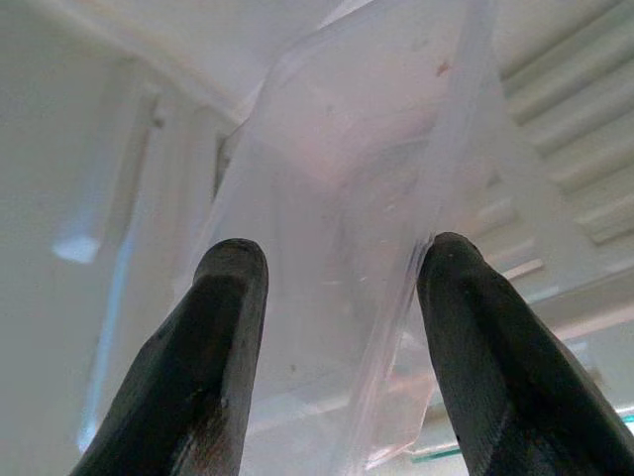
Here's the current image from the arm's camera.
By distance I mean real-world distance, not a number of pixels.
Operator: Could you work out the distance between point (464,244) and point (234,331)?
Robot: 5.7 cm
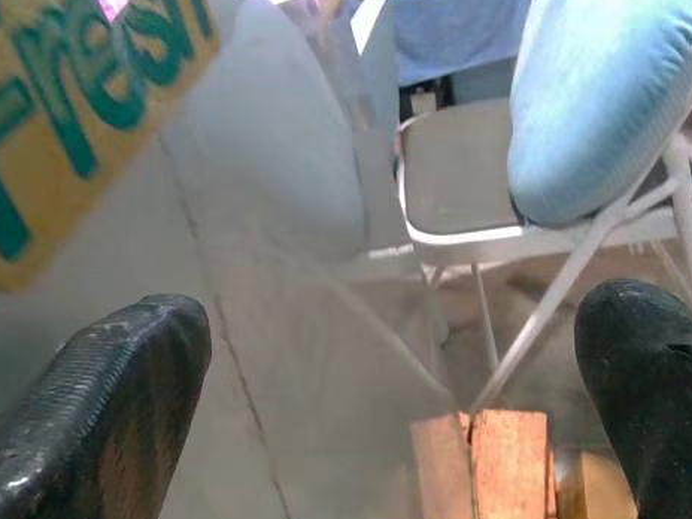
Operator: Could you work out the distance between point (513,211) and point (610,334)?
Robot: 67.4 cm
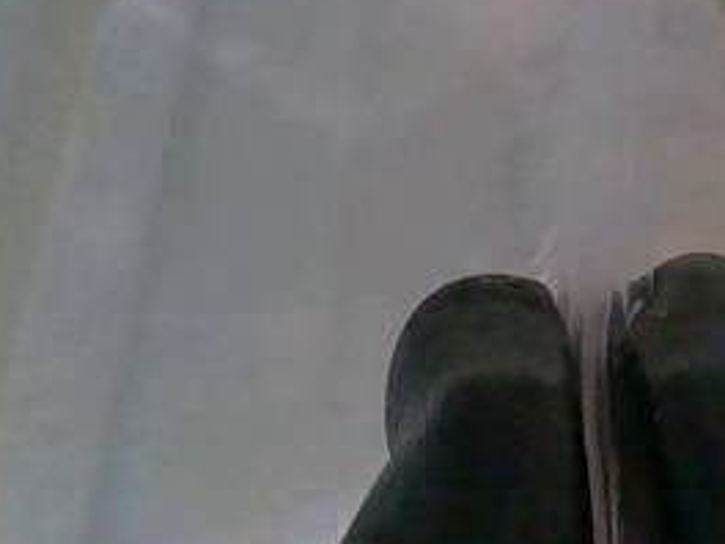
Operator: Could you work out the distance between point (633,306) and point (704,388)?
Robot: 0.8 cm
